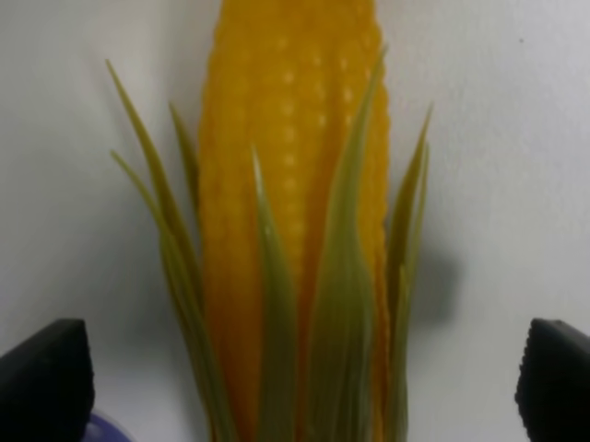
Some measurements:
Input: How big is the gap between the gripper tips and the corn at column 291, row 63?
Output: The gap between the jaw tips and the corn at column 291, row 63 is about 63 millimetres.
